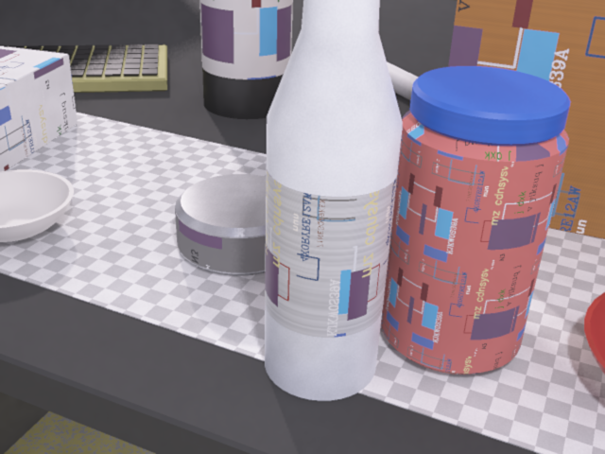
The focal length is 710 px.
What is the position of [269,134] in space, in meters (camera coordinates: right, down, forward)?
(-0.014, -0.040, 0.309)

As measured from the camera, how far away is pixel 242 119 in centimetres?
69.1

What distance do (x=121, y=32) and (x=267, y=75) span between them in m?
0.363

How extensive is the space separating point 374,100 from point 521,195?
8.4cm

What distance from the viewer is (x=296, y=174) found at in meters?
0.302

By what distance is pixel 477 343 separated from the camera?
362 mm

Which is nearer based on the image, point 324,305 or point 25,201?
point 324,305

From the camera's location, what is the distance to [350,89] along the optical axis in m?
0.287

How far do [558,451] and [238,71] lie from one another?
45.5 cm

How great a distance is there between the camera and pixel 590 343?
360 millimetres

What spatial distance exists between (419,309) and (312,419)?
76 mm

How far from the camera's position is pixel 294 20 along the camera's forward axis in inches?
41.04

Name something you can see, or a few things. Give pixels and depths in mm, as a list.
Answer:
- can (224,224): 439 mm

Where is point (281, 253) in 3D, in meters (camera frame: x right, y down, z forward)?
(-0.010, 0.012, 0.327)

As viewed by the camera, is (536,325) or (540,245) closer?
(540,245)

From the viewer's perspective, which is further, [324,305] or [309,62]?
[324,305]

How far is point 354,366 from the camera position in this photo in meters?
0.353

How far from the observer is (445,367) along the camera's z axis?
370 millimetres
